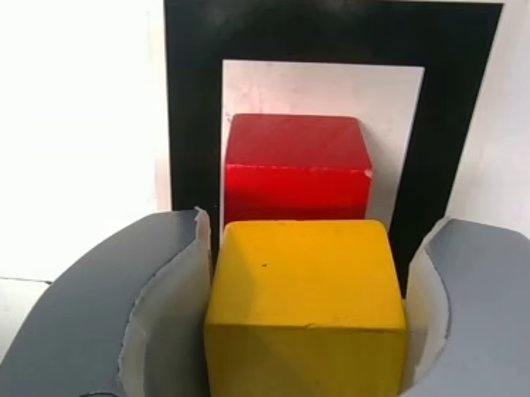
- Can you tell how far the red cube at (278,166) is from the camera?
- The range from the camera to the red cube at (278,166) is 15 cm.
